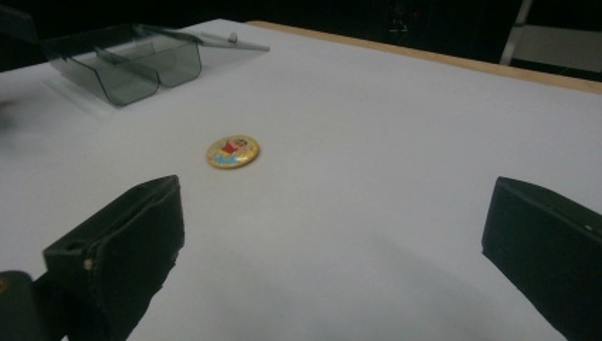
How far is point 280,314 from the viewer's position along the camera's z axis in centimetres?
15.4

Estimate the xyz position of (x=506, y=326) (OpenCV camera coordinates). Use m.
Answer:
(0.098, 0.074, 0.145)

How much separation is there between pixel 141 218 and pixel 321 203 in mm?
155

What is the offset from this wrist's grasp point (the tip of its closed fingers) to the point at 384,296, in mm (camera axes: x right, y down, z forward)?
(34, 59, 47)

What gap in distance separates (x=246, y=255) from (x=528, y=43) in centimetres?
155.4

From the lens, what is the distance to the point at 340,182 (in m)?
0.23

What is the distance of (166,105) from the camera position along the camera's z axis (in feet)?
1.12

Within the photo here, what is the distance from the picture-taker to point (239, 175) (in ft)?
0.80

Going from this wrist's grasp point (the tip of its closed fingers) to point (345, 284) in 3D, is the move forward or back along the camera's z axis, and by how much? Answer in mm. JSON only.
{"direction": "forward", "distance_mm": 53}

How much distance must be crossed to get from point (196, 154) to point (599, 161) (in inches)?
12.73

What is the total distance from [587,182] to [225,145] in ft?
0.90

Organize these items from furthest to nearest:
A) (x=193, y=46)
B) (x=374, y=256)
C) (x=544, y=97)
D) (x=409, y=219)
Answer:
(x=193, y=46), (x=544, y=97), (x=409, y=219), (x=374, y=256)

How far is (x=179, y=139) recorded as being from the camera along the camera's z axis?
28.7 cm

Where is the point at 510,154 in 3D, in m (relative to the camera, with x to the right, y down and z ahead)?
(0.171, -0.013, 0.249)

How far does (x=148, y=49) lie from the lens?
452 millimetres

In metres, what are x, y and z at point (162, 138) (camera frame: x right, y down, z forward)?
(-0.129, -0.030, 0.289)

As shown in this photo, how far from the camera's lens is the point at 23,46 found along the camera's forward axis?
0.49m

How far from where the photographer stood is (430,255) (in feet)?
0.58

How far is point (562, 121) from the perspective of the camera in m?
0.29

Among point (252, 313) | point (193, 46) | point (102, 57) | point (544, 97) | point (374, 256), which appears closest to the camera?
point (252, 313)

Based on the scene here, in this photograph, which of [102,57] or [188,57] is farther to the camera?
[102,57]

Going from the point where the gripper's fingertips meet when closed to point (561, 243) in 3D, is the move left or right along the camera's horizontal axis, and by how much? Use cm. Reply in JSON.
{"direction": "right", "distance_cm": 4.8}

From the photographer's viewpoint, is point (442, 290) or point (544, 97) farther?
point (544, 97)

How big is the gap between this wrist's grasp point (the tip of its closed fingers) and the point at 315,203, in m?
0.10

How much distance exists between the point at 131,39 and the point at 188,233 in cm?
43.0

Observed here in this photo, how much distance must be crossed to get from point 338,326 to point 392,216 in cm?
8.1
